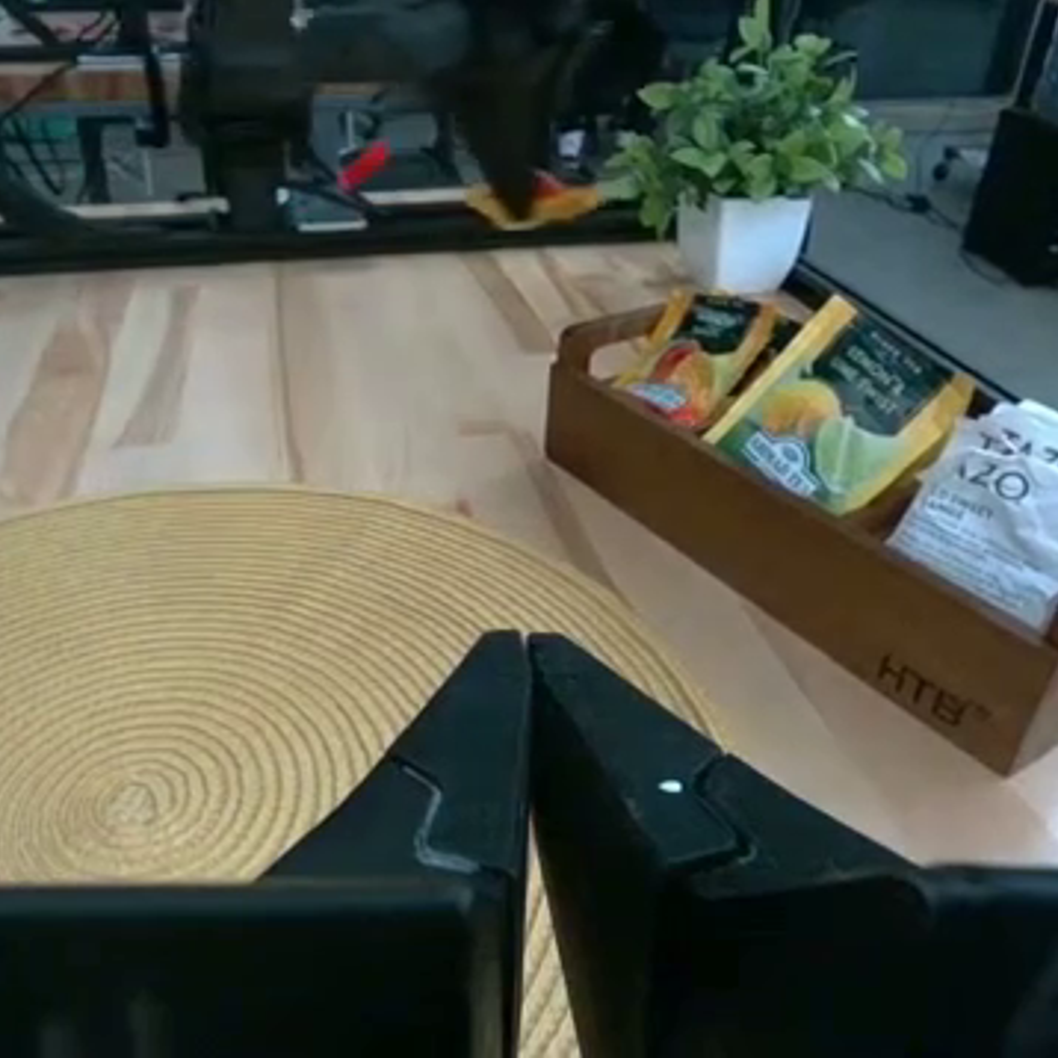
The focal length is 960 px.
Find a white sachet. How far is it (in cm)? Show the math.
Location: (1009, 515)
Endpoints: (965, 590), (1039, 462)
Apparent size = √((1039 − 965)² + (590 − 462)²) = 148 px
Actual size ≈ 4.5 cm
Depth = focal length × actual size ÷ apparent size = 960 × 4.5 ÷ 148 = 29.2 cm
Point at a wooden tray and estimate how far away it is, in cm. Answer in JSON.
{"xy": [1003, 687], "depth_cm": 28.4}
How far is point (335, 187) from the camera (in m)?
0.775
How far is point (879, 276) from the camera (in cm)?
338.5
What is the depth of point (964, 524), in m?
0.286
